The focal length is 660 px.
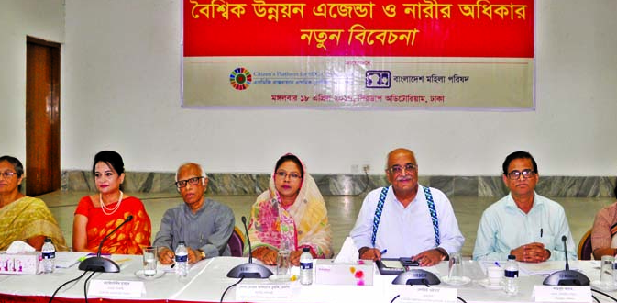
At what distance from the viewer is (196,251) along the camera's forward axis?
2.88m

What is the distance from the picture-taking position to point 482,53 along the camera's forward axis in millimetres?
8602

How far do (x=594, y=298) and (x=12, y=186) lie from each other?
2.96 m

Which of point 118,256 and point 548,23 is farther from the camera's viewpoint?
point 548,23

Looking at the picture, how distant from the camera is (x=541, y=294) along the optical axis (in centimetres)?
224

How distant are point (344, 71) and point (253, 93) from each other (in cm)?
126

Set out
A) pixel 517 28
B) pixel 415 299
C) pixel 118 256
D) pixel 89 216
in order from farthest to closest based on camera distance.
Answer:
1. pixel 517 28
2. pixel 89 216
3. pixel 118 256
4. pixel 415 299

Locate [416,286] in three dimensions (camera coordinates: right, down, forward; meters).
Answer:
(0.37, 0.47, 2.26)

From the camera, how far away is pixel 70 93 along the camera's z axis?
917 cm

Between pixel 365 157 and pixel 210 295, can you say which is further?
pixel 365 157

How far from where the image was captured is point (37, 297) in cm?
234

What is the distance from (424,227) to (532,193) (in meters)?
0.57

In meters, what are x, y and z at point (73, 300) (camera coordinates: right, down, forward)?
(-0.83, 0.52, 2.33)

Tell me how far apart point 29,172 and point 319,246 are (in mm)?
6324

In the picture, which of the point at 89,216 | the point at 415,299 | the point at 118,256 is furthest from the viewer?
the point at 89,216

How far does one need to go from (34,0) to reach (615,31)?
7.47 metres

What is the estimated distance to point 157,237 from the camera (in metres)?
3.41

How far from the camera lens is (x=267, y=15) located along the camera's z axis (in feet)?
28.7

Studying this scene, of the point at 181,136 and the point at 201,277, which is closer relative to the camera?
the point at 201,277

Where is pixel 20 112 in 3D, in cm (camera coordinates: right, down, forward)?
(-342, -46, 786)

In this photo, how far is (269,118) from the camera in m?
8.98

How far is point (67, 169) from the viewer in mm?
9243

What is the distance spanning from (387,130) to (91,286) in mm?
6853
